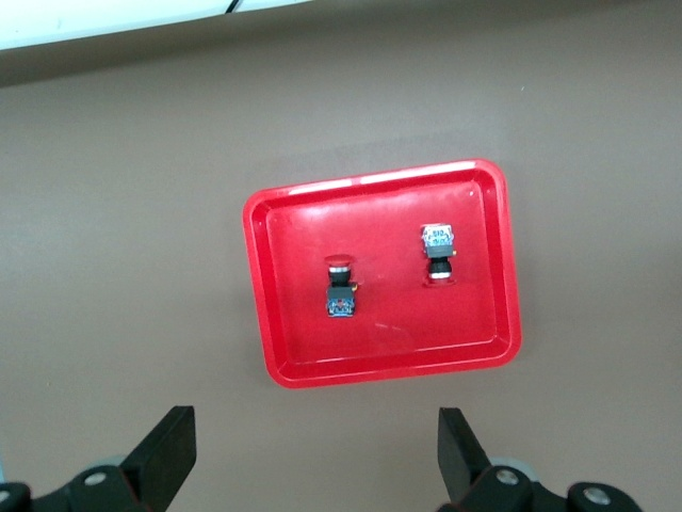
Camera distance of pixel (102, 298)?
The depth is 58.3 cm.
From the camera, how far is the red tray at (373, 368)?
Its depth is about 54.3 cm.
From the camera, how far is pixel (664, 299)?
That's 52.8 cm.
